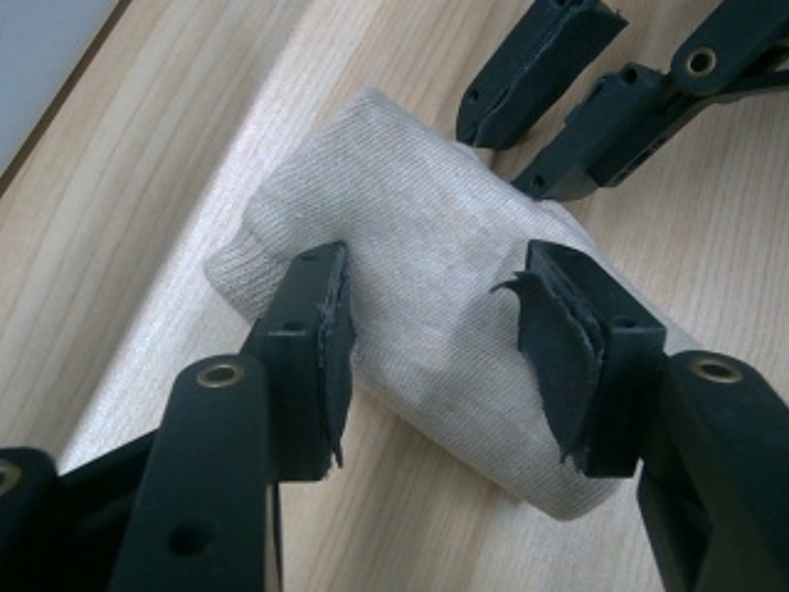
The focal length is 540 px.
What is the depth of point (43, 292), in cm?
12.6
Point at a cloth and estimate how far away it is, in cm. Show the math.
Pixel: (378, 188)
Endpoints: (389, 406), (527, 198)
Size in the image = sqrt((527 - 389)^2 + (406 - 198)^2) = 250 px
True size ≈ 5.0 cm
Depth = focal length * true size / size in the image = 540 * 5.0 / 250 = 10.8 cm
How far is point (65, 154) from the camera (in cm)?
13.5
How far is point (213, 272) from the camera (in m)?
0.11
